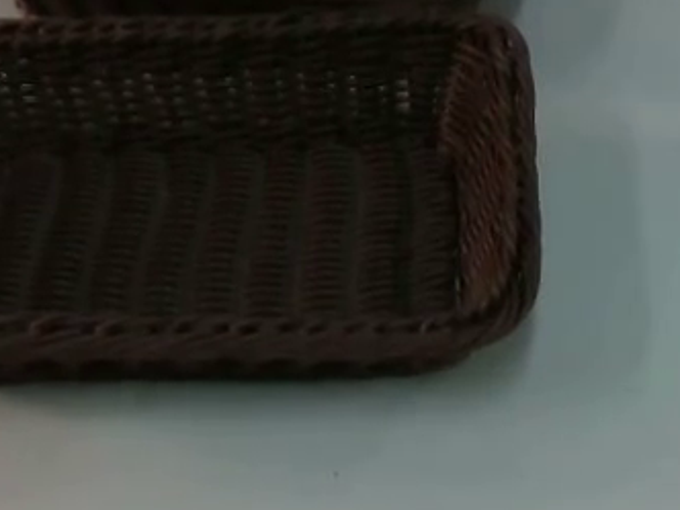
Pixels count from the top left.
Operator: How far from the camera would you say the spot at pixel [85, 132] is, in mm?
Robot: Approx. 602 mm.
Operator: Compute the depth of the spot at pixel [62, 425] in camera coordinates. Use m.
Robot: Approx. 0.504 m.
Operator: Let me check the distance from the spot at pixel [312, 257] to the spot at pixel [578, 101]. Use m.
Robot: Approx. 0.167 m.
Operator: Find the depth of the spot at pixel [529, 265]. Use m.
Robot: Approx. 0.454 m.
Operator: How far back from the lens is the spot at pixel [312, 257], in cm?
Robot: Approx. 53.9 cm.
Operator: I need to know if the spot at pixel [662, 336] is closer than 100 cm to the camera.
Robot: Yes.
